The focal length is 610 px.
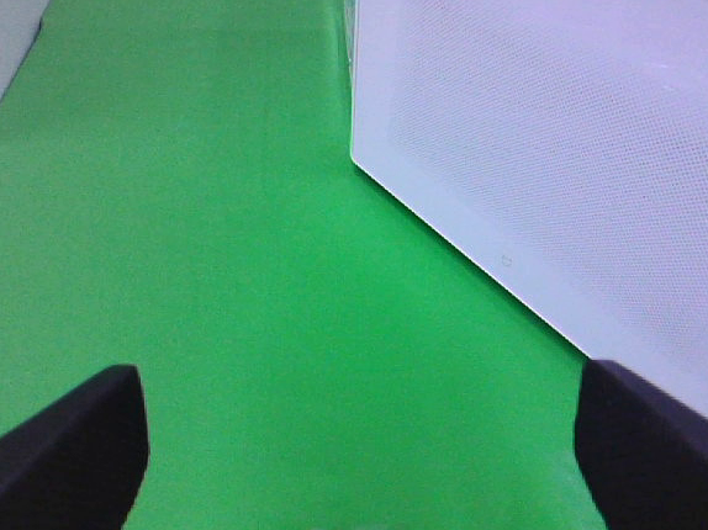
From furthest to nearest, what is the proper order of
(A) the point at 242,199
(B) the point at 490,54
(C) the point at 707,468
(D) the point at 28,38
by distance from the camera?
(D) the point at 28,38
(A) the point at 242,199
(B) the point at 490,54
(C) the point at 707,468

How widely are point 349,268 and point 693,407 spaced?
0.24m

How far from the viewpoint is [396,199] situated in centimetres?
50.6

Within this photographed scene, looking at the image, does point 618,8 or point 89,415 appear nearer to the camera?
point 89,415

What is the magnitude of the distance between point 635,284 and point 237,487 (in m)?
0.26

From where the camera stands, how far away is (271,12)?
0.70 m

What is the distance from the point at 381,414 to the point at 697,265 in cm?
20.2

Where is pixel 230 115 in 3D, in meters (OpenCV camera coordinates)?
(-0.118, -0.143, 0.580)

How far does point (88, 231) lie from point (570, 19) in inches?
14.91

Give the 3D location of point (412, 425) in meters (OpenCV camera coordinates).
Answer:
(0.037, 0.102, 0.389)

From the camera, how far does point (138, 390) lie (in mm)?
119

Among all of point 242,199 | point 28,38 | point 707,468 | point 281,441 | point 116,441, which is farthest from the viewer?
point 28,38

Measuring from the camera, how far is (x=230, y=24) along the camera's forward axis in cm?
68.0

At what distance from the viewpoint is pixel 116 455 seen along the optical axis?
0.11 metres

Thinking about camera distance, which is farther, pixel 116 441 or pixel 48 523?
pixel 116 441

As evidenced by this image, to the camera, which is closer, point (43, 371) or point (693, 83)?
point (693, 83)

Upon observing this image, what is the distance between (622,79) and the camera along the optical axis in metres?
0.29

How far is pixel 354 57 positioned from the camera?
1.472 ft

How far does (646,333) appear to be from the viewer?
14.22 inches

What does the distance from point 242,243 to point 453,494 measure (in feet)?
0.79

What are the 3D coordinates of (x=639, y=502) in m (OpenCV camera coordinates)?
(0.046, 0.038, 0.100)

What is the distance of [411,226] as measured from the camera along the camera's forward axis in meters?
0.49

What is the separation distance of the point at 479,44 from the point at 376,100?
0.393 ft
